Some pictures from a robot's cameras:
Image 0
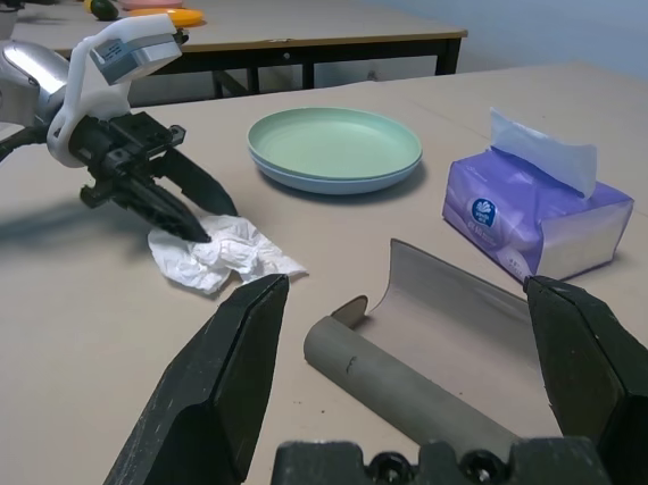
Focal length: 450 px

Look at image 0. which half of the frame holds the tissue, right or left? Right.
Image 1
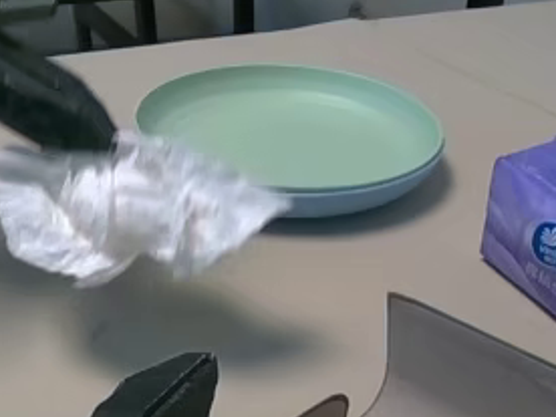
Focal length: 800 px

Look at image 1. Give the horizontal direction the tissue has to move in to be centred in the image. Right.
